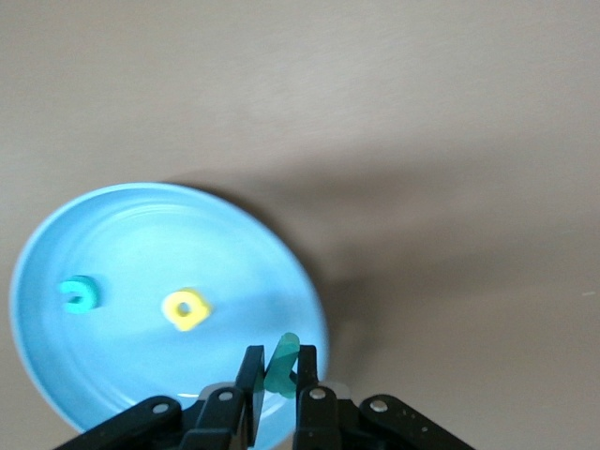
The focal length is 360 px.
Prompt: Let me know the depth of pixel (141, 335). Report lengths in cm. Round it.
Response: ~24 cm

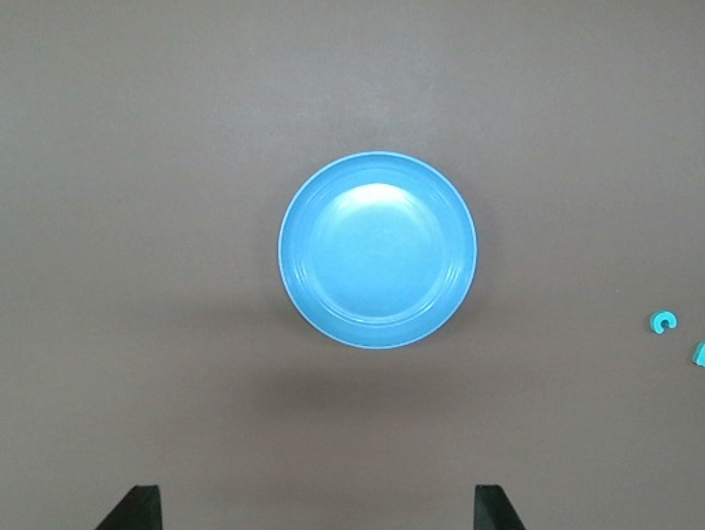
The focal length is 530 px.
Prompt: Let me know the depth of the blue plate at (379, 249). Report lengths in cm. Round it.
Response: ~55 cm

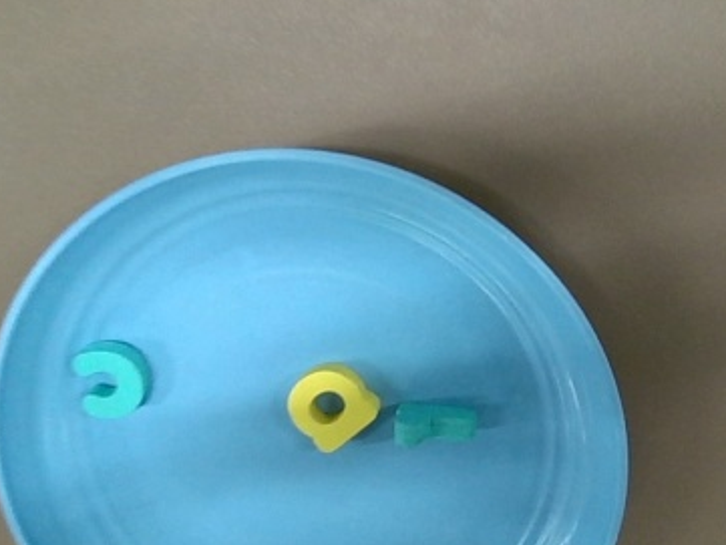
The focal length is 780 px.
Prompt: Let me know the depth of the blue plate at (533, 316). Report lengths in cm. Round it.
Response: ~23 cm

